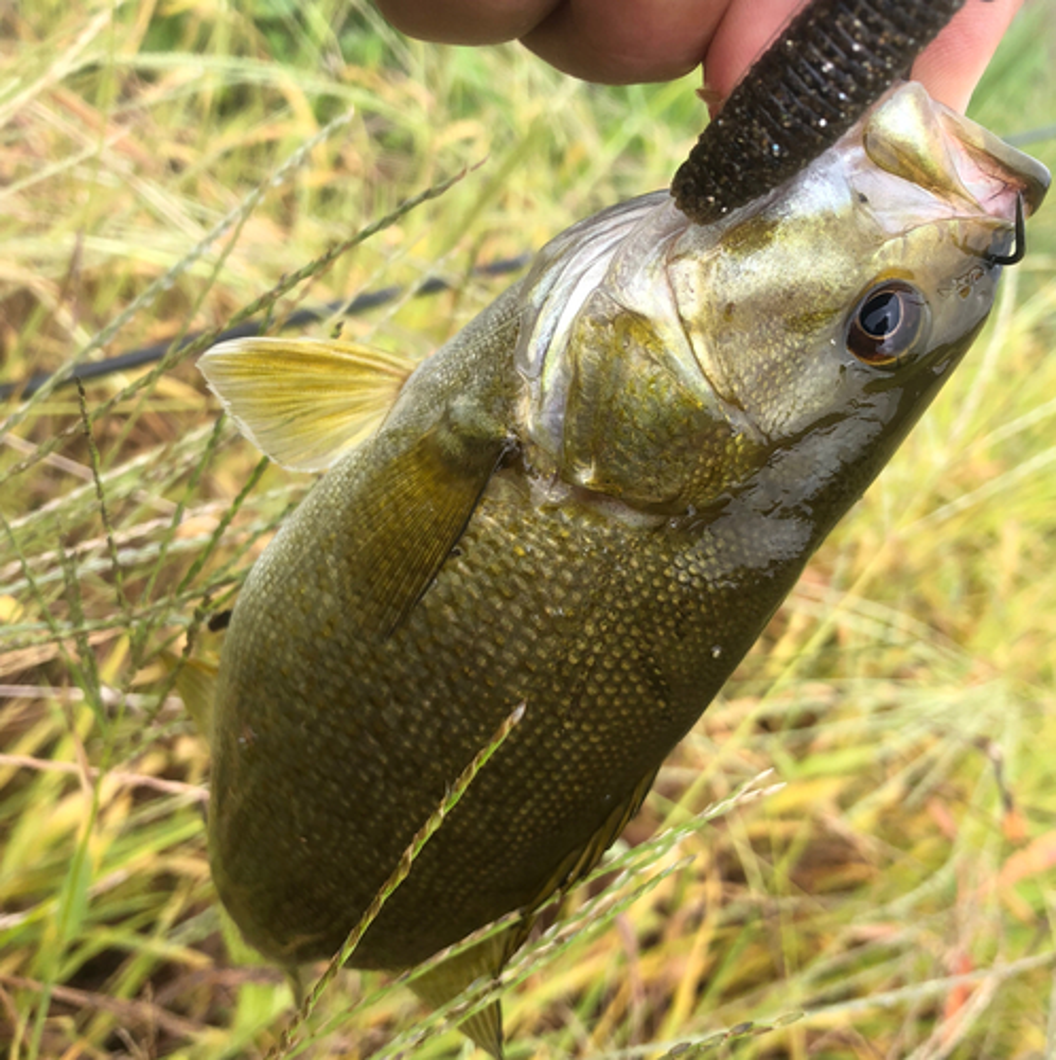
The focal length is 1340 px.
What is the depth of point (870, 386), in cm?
16.9
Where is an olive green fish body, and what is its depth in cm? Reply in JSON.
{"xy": [577, 535], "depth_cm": 17.3}
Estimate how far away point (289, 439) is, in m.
0.189
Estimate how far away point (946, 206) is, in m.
0.163
